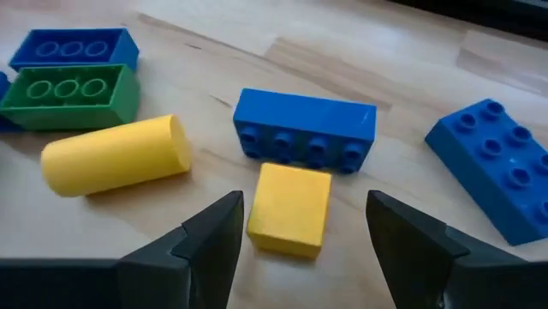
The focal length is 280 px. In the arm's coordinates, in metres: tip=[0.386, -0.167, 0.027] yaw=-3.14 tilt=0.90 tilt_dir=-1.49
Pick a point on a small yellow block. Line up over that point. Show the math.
Small yellow block: at (289, 209)
Spot straight below the gripper: (304, 204)
Error right in the picture: about -0.006 m
Error up in the picture: about -0.001 m
Picture right, in the arm's axes = (cos(yaw), sin(yaw)) = (cos(-3.14), sin(-3.14)) = (-1.000, -0.002)
Picture up, in the arm's axes = (-sin(yaw), cos(yaw)) = (0.002, -1.000)
Move = error right * picture right + error up * picture up = -0.006 * (-1.000, -0.002) + (-0.001) * (0.002, -1.000) = (0.006, 0.001) m
New position = tip + move = (0.386, -0.167) + (0.006, 0.001) = (0.392, -0.166) m
Distance to move = sqrt(0.006^2 + 0.001^2) = 0.006 m
Lined up before the move (within 0.02 m)? 0.006 < 0.02, so yes
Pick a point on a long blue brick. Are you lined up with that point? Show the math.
Long blue brick: at (305, 126)
Spot straight below the gripper: (304, 204)
Error right in the picture: about 0.002 m
Error up in the picture: about 0.035 m
Picture right, in the arm's axes = (cos(yaw), sin(yaw)) = (cos(-3.14), sin(-3.14)) = (-1.000, -0.002)
Picture up, in the arm's axes = (-sin(yaw), cos(yaw)) = (0.002, -1.000)
Move = error right * picture right + error up * picture up = 0.002 * (-1.000, -0.002) + 0.035 * (0.002, -1.000) = (-0.002, -0.035) m
New position = tip + move = (0.386, -0.167) + (-0.002, -0.035) = (0.384, -0.202) m
Distance to move = sqrt((-0.002)^2 + (-0.035)^2) = 0.035 m
Lined up (within 0.02 m)? 0.035 >= 0.02, so no
